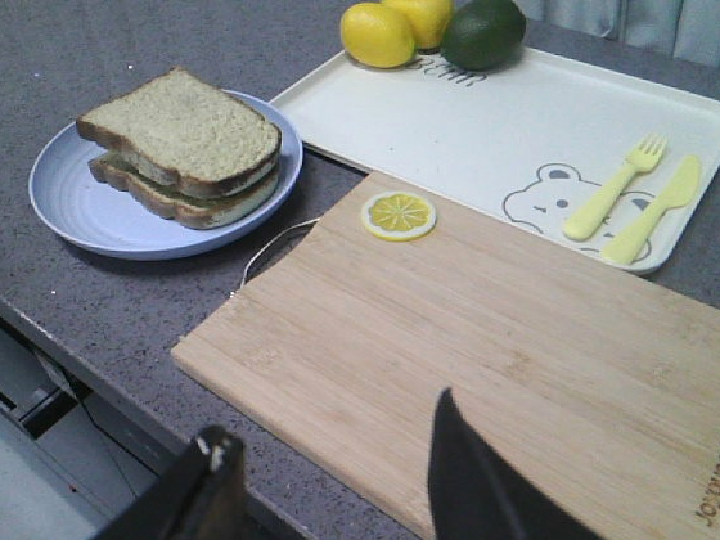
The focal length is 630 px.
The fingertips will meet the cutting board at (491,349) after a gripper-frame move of 10.4 centimeters right, 10.3 centimeters down and 26.8 centimeters forward.
